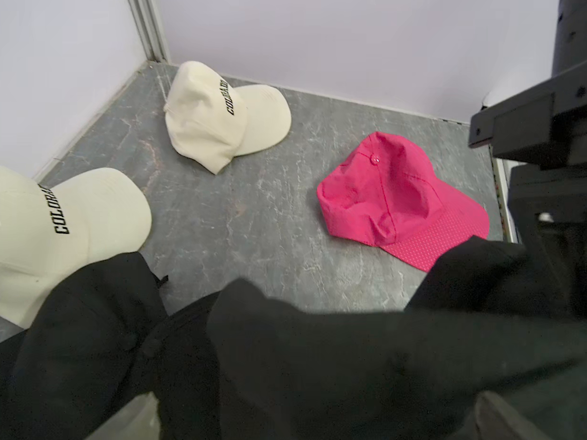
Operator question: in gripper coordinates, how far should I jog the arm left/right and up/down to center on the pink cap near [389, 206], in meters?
right by 0.122 m and down by 0.101 m

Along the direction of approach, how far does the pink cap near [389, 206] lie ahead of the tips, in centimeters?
about 38.7 cm

